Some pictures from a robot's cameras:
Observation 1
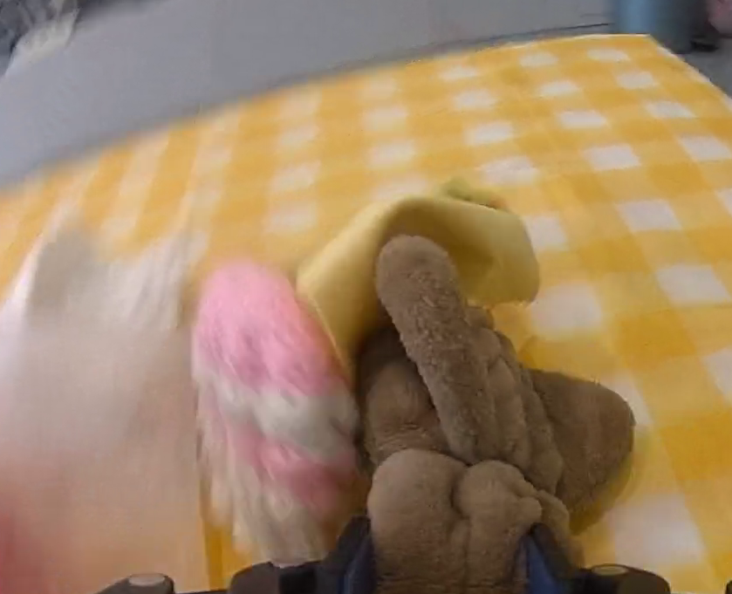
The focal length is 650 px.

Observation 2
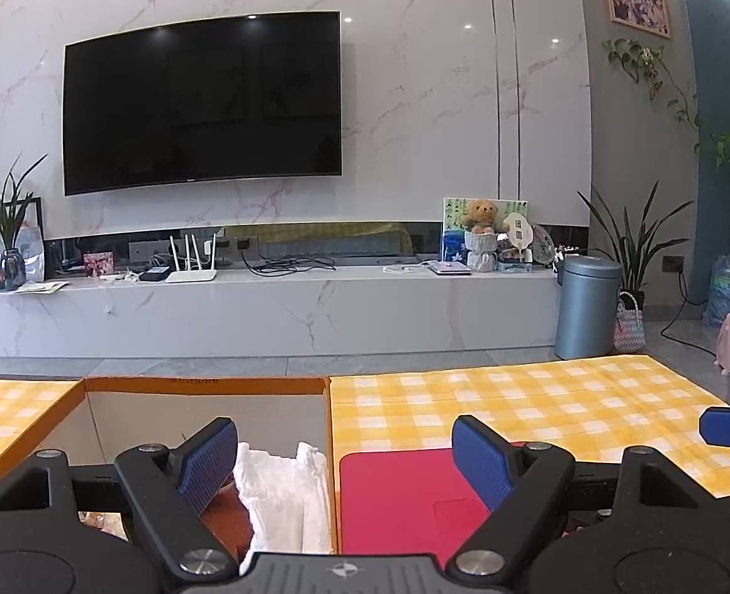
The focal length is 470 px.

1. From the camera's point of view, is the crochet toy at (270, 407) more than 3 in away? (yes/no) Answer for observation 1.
yes
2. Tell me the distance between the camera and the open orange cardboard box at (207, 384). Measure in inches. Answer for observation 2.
14.0
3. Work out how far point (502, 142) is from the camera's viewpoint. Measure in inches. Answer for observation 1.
15.3
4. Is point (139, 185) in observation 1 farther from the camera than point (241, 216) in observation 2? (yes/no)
no
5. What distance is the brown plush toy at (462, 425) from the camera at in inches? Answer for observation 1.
5.3
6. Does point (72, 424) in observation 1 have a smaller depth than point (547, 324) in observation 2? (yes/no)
yes
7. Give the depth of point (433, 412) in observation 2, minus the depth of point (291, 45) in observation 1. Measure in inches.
-41.0
